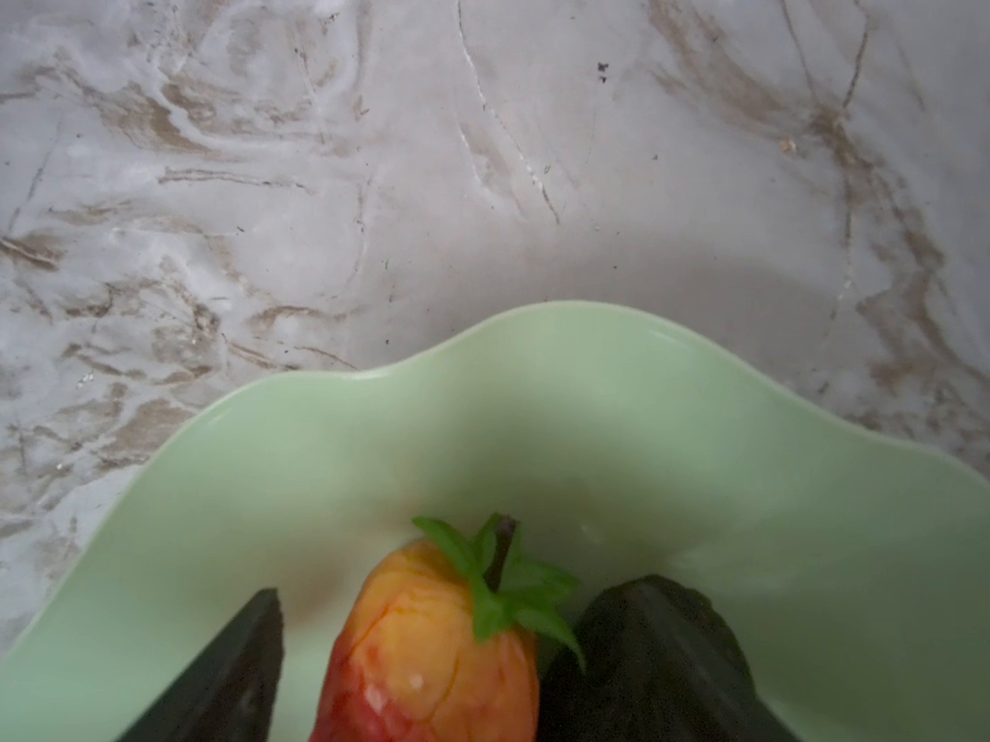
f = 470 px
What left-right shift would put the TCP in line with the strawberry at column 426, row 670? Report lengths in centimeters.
left by 0.5 centimetres

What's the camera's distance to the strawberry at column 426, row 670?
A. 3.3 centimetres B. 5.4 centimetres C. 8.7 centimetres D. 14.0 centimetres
C

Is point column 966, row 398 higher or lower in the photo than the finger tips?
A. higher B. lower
A

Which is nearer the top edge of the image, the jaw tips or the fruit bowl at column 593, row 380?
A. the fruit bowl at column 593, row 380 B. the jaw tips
A

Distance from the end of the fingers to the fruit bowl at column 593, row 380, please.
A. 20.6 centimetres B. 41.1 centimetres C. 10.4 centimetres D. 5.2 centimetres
D

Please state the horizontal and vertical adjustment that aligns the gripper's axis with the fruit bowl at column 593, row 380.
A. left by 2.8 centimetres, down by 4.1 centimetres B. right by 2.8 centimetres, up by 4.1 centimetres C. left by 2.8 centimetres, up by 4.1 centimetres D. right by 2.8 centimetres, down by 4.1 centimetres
B

